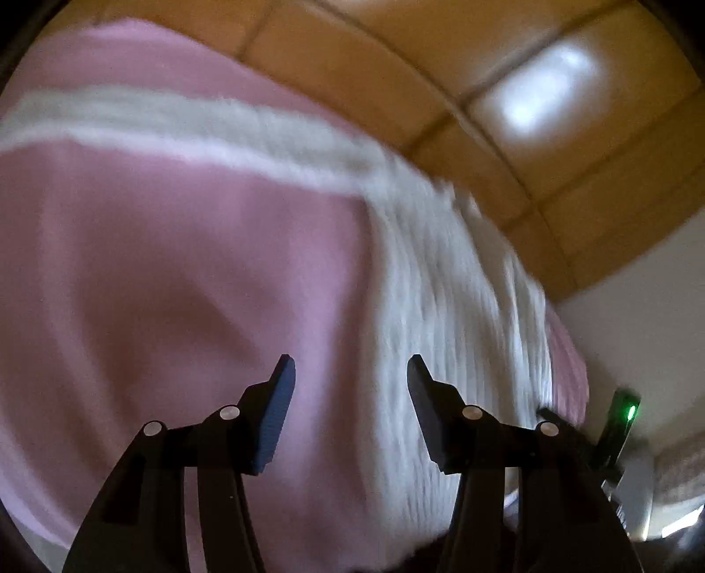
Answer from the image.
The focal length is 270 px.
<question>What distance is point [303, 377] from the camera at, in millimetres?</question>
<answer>Estimated at 157mm.</answer>
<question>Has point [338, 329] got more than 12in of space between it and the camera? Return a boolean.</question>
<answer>false</answer>
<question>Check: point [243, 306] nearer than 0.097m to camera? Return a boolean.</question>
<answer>false</answer>
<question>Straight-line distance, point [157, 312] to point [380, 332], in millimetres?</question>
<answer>I get 155mm.</answer>
